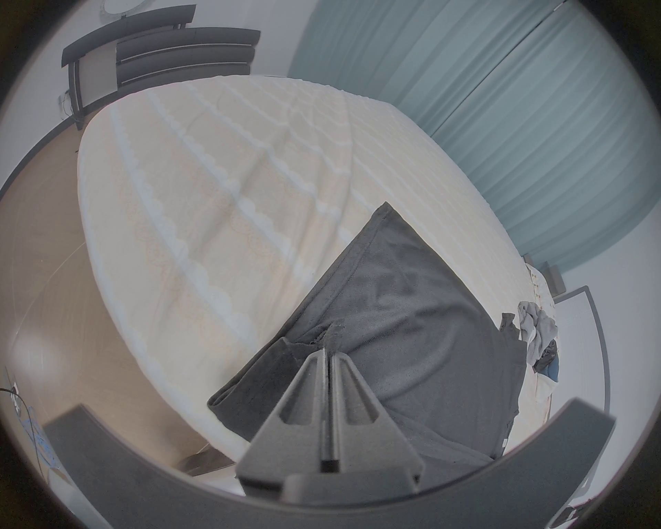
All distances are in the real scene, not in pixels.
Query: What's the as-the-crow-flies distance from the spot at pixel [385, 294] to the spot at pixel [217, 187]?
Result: 213 millimetres
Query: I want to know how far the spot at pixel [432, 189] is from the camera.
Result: 406 millimetres
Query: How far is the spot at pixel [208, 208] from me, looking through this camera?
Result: 146 millimetres
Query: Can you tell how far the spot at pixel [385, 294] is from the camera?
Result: 186 millimetres
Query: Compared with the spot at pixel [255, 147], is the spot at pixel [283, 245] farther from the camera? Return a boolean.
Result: false
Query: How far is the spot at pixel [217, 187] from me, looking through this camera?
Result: 158 millimetres
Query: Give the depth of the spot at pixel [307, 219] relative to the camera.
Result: 190 millimetres
